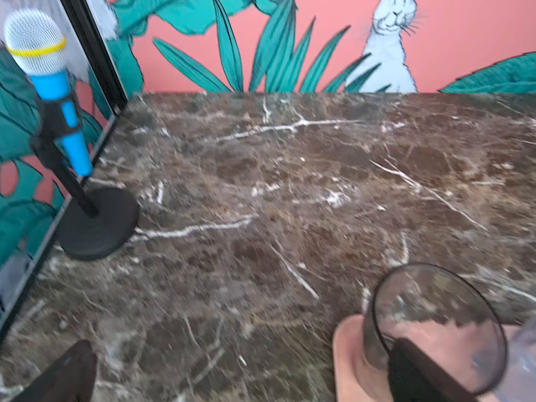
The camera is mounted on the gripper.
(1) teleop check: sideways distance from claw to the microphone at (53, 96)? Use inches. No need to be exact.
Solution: Should be 8 in to the left.
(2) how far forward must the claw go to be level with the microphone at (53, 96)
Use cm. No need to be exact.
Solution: Close to 27 cm.
